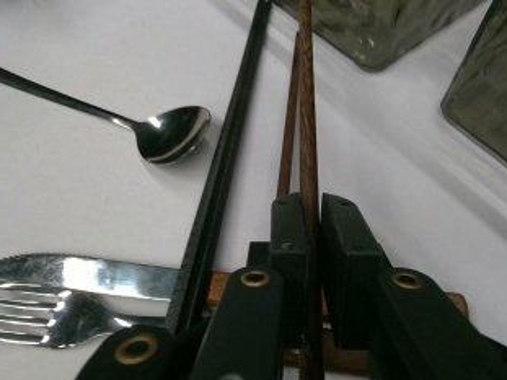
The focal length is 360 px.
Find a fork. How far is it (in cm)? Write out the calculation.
Pixel: (82, 320)
Endpoints: (41, 347), (49, 287)
Size in the image = sqrt((49 - 41)^2 + (347 - 287)^2) = 61 px
True size ≈ 2.3 cm
Depth = focal length * true size / size in the image = 360 * 2.3 / 61 = 13.6 cm
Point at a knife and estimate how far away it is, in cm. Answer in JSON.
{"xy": [93, 274], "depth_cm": 14.9}
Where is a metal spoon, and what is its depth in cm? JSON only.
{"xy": [170, 132], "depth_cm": 17.3}
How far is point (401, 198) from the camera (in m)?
0.16
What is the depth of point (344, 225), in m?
0.08
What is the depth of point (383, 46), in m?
0.18
